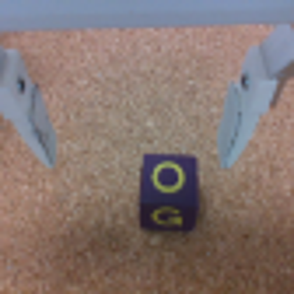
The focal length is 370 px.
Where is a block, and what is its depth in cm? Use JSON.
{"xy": [166, 194], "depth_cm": 21.6}
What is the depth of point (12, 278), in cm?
22.0
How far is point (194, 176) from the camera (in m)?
0.222
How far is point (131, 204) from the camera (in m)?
0.250
